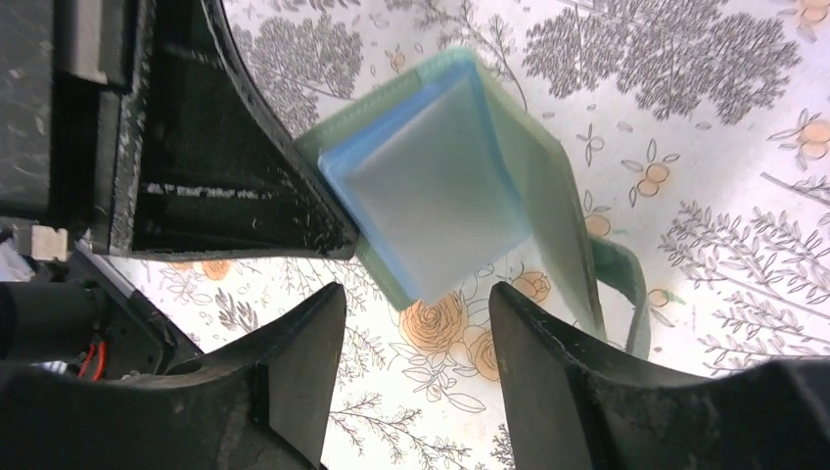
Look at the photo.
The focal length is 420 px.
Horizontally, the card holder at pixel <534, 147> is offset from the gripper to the right.
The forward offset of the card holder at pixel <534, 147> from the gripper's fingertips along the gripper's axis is 42 mm.
